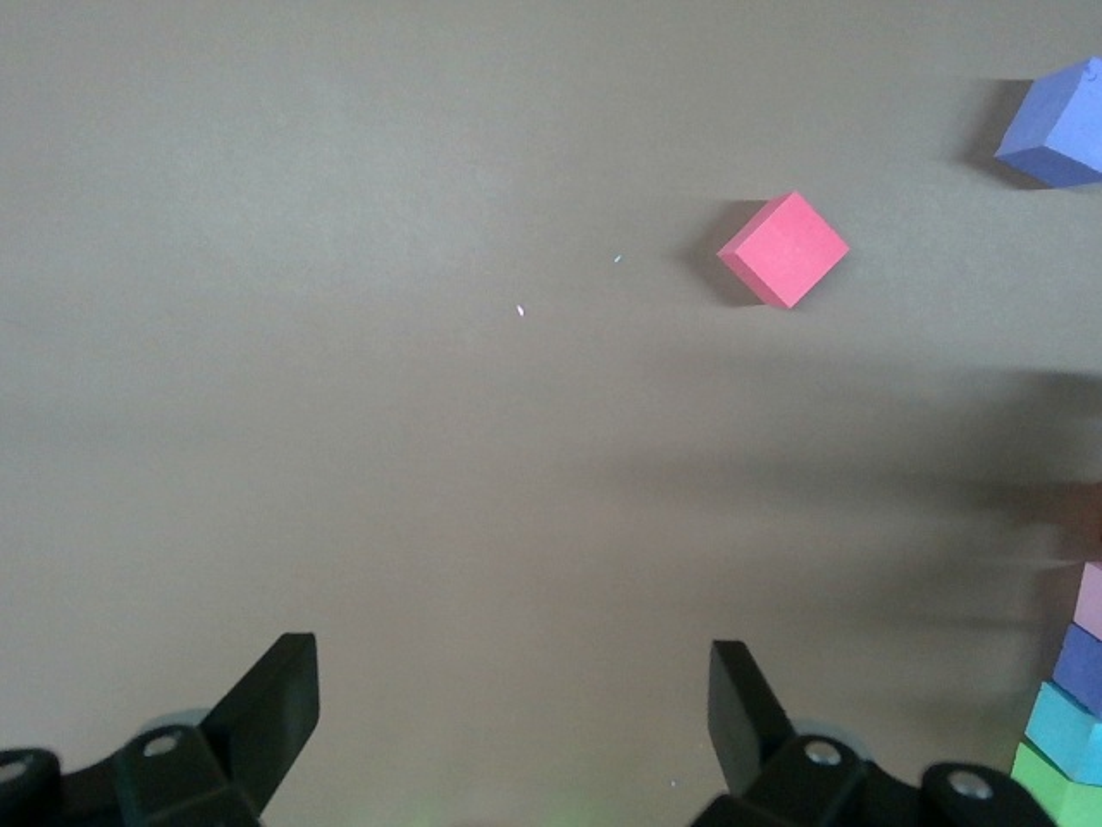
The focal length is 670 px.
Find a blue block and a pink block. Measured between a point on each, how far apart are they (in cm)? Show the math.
Blue block: at (1054, 136), depth: about 46.3 cm
Pink block: at (786, 248), depth: about 48.6 cm
Gap across the image: about 19.5 cm
Depth gap = 48.6 - 46.3 = 2.3 cm
Straight-line distance = sqrt(gap across the image^2 + depth gap^2) = sqrt(19.5^2 + 2.3^2) = 19.6 cm
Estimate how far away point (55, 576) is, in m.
0.617
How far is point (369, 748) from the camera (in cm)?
65.3
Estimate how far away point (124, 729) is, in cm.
65.2
